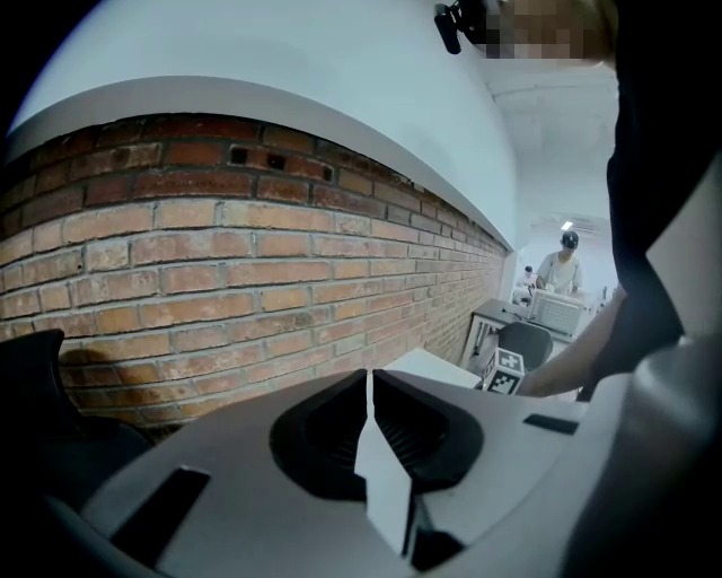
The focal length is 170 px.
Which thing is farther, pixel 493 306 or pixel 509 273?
pixel 509 273

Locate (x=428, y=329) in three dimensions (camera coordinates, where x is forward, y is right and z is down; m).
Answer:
(0.836, 0.339, 0.208)

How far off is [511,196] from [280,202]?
2.26 metres

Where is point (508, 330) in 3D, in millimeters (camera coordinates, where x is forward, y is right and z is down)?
(1088, 1152, 328)

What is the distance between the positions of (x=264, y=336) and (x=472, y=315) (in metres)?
1.59

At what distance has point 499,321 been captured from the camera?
1.18 m

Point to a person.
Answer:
(560,264)

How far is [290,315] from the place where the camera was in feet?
1.23

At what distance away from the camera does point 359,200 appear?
1.397 ft

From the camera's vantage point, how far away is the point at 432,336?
893 millimetres

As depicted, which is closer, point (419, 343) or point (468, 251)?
point (419, 343)

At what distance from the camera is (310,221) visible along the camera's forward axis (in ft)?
1.18

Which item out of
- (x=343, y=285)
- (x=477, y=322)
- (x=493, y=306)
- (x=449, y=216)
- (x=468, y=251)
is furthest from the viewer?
(x=493, y=306)

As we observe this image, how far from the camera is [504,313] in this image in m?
1.32

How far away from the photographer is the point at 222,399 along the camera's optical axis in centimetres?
29.2

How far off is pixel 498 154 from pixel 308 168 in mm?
1434

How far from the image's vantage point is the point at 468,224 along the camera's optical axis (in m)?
0.93

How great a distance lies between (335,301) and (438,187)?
0.50 meters
